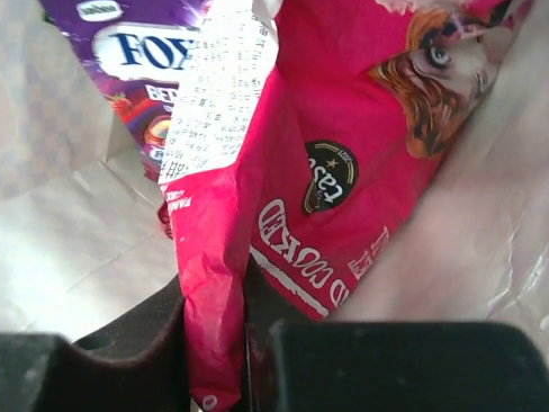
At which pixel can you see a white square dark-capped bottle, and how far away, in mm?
There isn't a white square dark-capped bottle in this view.
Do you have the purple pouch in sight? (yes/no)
Yes
